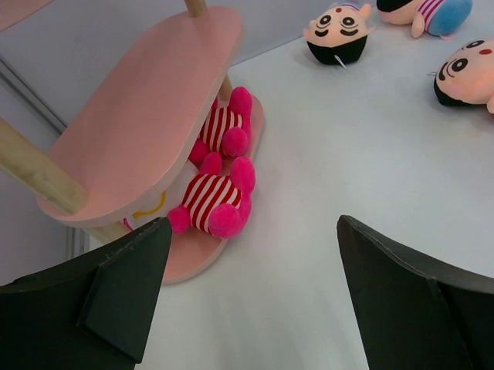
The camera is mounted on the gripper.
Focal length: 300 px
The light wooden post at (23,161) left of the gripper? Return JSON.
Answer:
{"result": true}
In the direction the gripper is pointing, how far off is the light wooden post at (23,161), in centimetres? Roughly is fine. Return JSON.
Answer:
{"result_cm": 8}
